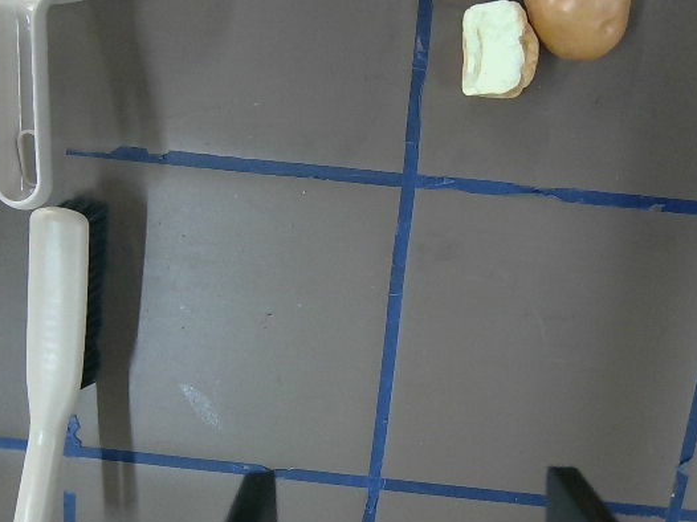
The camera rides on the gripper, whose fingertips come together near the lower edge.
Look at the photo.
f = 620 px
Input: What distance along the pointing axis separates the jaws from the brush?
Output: 9.8 inches
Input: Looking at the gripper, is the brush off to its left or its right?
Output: Left
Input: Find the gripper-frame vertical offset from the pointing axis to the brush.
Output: Up by 2.2 inches
